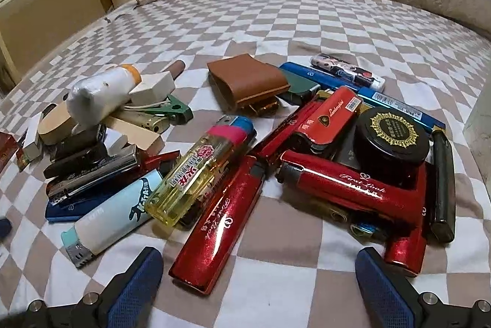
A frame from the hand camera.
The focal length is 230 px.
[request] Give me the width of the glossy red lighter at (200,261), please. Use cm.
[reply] Approximately 2.1 cm.
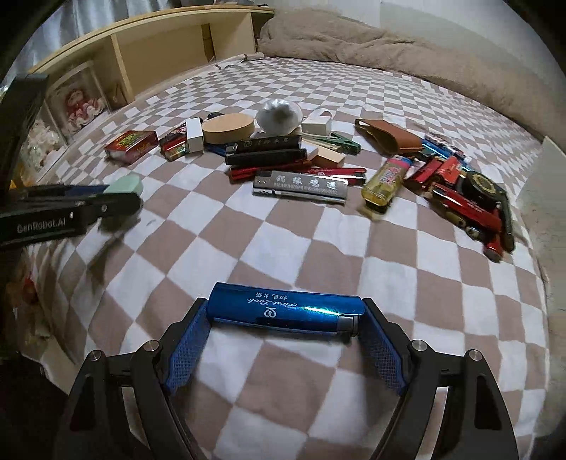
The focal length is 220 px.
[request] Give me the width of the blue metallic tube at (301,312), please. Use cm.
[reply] Approximately 1.9 cm.
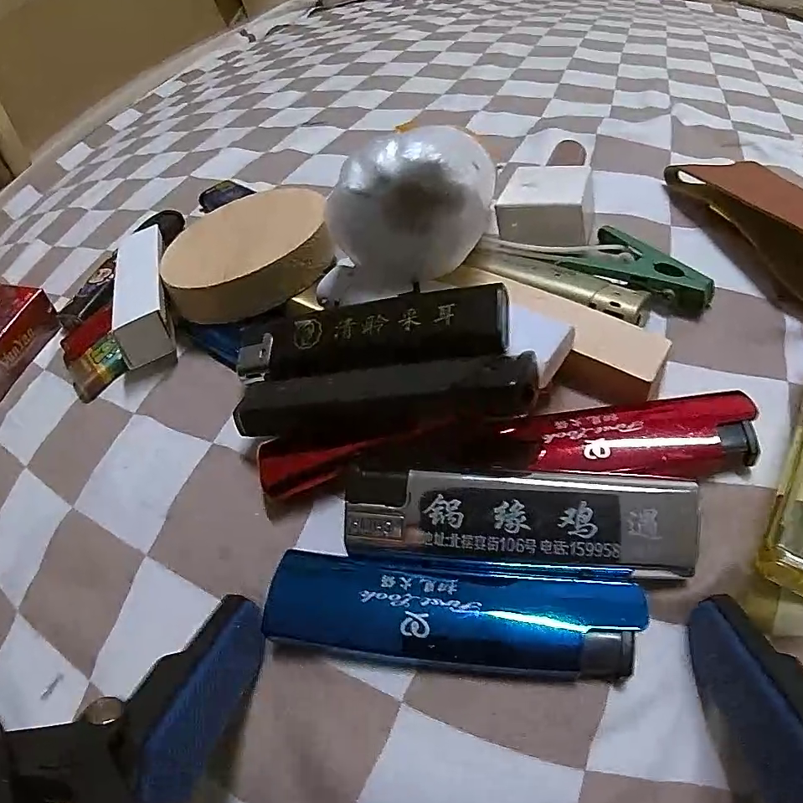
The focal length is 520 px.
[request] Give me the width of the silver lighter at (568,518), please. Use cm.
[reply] Approximately 1.9 cm.
